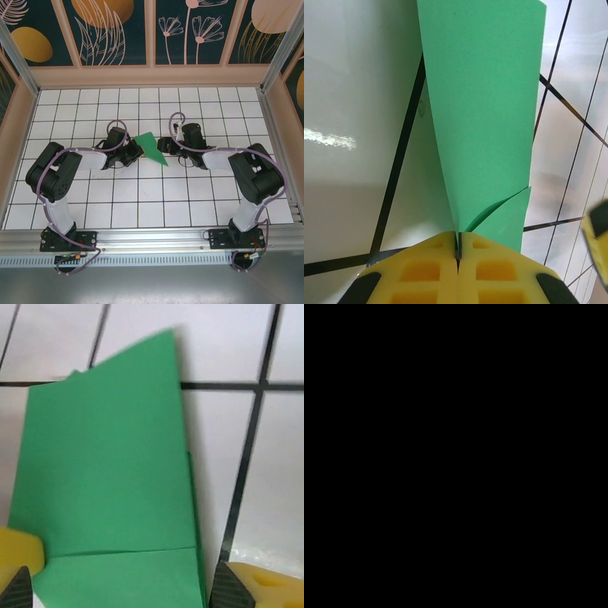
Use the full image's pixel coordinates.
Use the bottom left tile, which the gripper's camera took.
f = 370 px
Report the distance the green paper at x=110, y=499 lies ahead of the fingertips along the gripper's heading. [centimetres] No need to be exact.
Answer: 8cm
